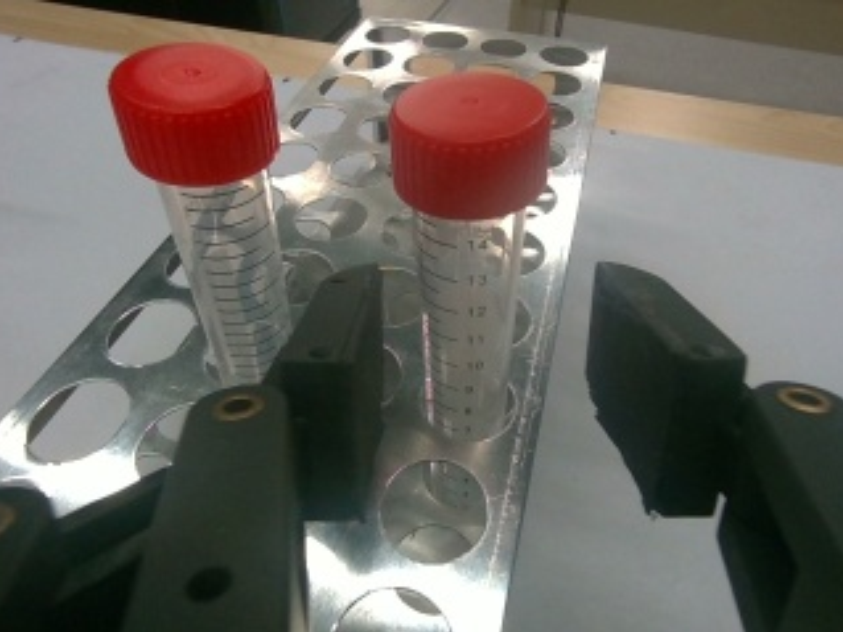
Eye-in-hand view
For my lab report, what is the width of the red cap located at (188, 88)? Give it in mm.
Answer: around 20 mm
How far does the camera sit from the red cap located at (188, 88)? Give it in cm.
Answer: around 7.5 cm
